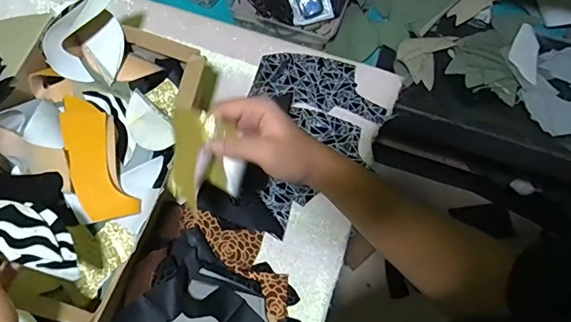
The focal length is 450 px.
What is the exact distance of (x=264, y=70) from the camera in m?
0.633

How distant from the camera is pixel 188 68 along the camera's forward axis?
1.699 feet

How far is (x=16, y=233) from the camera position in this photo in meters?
0.377

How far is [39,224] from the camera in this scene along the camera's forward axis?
1.281 feet

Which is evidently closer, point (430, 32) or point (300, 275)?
point (300, 275)

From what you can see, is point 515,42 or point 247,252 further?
point 515,42

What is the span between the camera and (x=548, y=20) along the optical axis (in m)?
0.886

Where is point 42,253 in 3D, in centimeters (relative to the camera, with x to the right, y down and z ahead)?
(-22.0, 8.4, 39.1)

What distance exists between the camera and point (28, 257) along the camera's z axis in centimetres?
38.4

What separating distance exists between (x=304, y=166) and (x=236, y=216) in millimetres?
203

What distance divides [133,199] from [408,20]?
24.08 inches

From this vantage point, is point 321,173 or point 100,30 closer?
point 321,173

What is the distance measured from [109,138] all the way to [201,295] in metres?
0.205

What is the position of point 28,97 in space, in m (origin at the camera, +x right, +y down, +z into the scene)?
(-0.318, -0.077, 0.523)

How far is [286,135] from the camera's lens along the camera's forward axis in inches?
14.66

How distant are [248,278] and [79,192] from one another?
0.219m

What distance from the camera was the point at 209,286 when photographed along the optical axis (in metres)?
0.521

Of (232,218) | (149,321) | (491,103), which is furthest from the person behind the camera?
(491,103)

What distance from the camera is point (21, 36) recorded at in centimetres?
52.3

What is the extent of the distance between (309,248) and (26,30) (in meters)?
0.446

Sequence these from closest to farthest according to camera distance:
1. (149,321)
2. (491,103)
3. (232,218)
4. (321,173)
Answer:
(321,173), (149,321), (232,218), (491,103)

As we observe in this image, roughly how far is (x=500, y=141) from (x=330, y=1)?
365 mm

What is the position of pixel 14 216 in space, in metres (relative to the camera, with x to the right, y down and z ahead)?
(-0.238, 0.049, 0.377)
